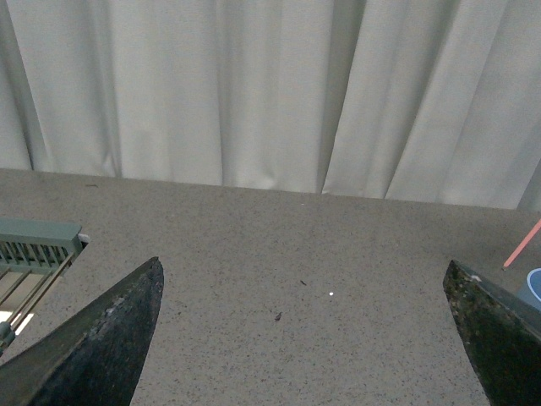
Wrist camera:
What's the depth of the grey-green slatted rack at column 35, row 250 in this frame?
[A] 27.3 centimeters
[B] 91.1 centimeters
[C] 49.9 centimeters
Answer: C
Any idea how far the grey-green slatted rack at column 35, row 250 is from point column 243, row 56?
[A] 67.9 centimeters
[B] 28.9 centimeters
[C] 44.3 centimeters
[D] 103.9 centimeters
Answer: C
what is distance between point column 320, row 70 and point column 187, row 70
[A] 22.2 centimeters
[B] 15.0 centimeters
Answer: A
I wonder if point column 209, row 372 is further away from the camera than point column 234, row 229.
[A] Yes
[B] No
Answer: B
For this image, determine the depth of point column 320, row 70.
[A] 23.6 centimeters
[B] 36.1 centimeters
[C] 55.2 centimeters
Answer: C
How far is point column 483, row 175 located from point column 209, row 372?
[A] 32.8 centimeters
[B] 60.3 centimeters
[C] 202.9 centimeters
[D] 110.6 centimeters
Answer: B
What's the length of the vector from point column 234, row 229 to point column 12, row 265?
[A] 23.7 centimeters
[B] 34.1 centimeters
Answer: B
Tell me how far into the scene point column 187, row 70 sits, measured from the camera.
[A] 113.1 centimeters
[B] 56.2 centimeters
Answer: B
